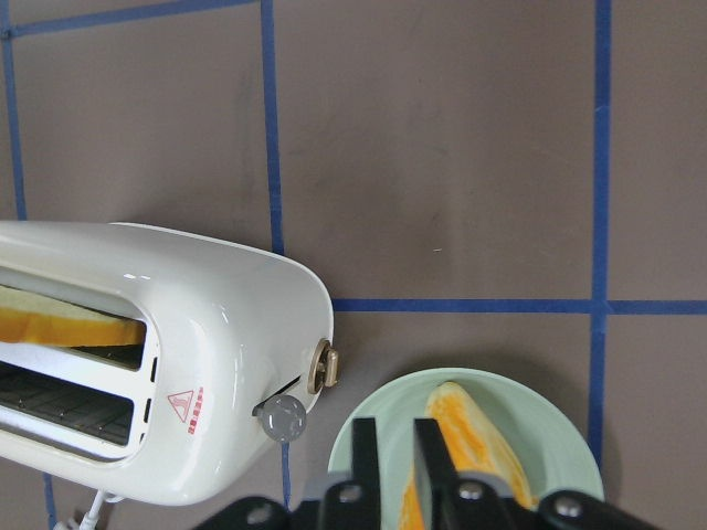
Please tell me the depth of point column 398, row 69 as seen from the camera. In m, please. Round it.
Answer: 0.37
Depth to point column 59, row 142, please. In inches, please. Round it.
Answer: 17
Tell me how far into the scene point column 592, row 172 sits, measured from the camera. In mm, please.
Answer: 350
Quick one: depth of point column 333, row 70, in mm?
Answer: 382
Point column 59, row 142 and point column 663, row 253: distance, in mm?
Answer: 484
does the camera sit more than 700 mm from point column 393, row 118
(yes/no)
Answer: No
